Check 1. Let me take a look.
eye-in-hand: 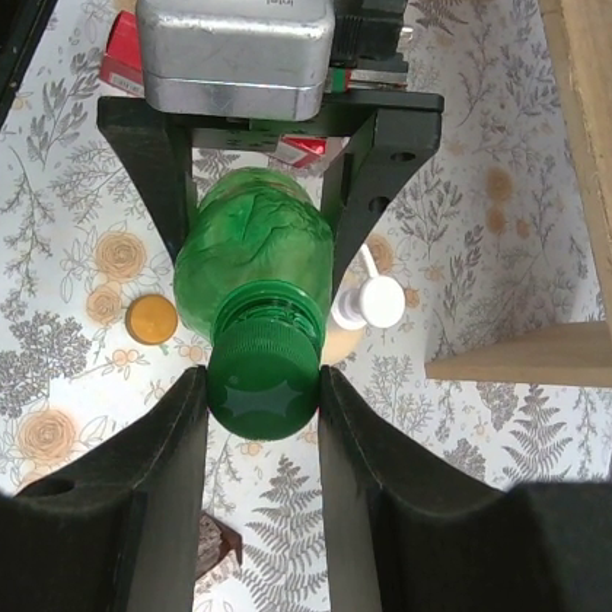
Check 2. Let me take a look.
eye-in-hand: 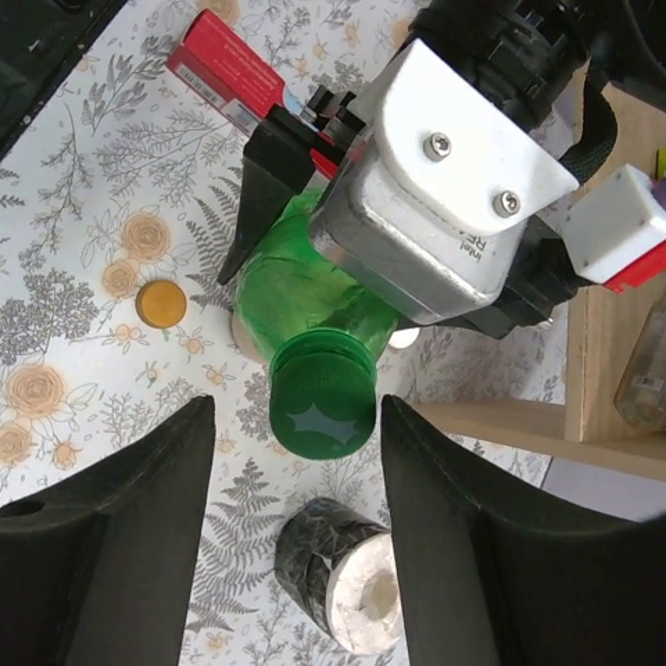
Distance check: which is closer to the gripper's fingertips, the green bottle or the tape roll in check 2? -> The green bottle
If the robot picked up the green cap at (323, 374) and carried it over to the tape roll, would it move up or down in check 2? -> Down
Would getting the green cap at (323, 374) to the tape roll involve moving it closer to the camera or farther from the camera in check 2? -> Farther
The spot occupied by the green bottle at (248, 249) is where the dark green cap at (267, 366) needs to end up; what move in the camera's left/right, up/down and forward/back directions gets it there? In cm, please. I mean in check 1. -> 0.6 centimetres left; 3.2 centimetres up; 4.6 centimetres forward
